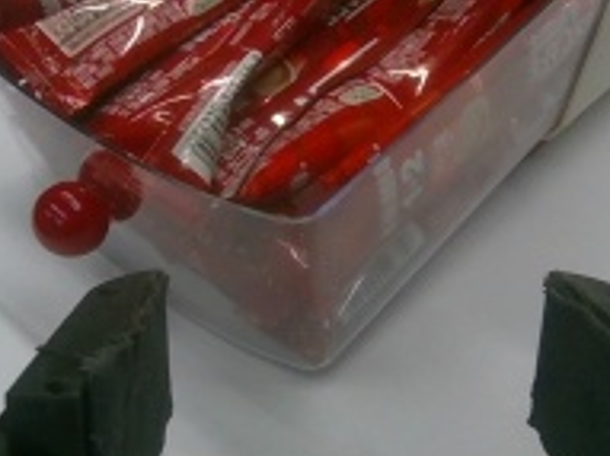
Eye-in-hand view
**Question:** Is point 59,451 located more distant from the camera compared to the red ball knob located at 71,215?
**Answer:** No.

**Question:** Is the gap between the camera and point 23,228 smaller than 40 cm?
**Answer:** Yes.

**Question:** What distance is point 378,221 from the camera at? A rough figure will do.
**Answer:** Roughly 14 cm.

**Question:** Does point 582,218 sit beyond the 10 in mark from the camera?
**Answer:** No.

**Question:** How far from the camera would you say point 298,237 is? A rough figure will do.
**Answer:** 12 cm.

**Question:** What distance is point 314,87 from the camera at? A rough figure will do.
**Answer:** Around 17 cm.

